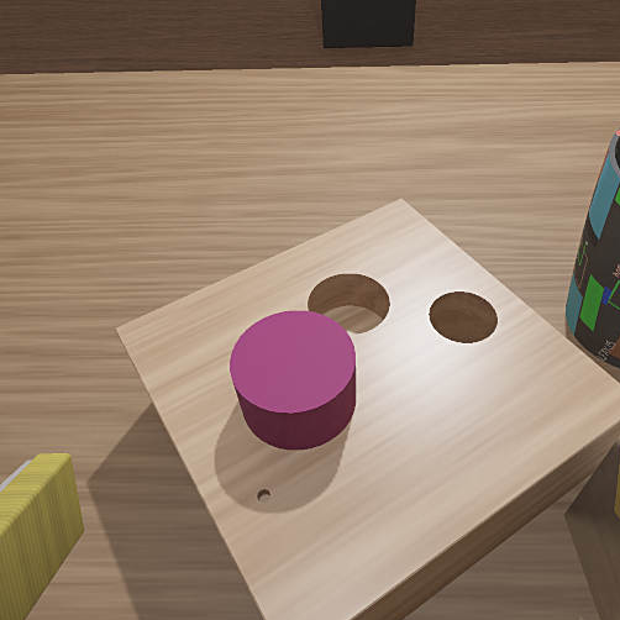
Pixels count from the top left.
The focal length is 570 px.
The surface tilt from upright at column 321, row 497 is 90°.
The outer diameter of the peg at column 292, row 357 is 1.7 inches.
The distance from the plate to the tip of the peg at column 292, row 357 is 1.0 inches.
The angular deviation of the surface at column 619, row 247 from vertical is 3°.
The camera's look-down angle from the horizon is 49°.
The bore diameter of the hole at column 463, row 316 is 1.1 inches.
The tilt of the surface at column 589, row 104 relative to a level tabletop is 0°.
